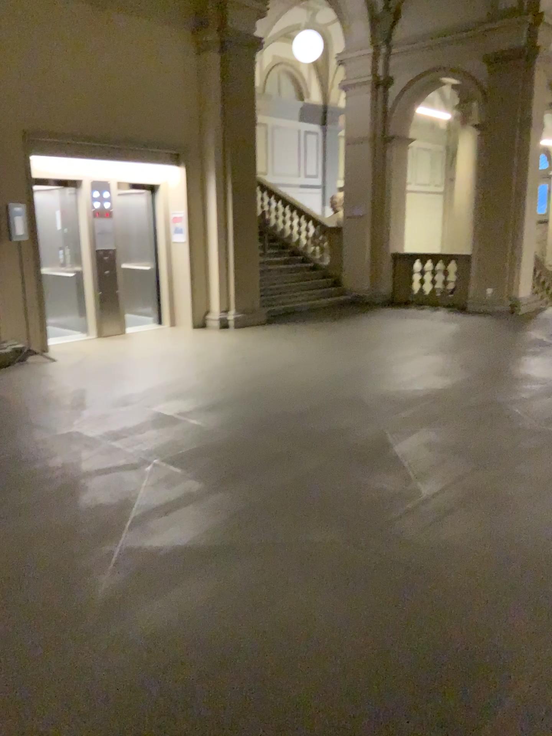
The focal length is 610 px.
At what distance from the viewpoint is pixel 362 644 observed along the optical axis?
7.60 feet

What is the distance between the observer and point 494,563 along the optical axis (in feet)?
9.34

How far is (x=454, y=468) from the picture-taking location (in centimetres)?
396

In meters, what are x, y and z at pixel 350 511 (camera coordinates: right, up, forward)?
(0.42, -0.84, 3.39)

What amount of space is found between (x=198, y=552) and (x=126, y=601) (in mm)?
479

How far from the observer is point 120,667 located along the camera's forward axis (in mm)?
2197

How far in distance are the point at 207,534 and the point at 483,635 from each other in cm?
141

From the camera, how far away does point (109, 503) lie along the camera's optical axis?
11.5ft

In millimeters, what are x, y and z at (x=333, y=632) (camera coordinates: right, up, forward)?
(228, -1059, 2385)

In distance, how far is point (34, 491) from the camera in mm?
3668

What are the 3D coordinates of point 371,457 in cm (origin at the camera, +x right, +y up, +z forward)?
(65, -66, 417)

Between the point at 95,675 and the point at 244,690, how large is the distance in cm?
53

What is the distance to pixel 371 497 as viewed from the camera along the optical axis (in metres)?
3.56

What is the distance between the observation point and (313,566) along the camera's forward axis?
2.86 m

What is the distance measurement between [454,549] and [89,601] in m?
1.70

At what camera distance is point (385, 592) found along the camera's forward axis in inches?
104
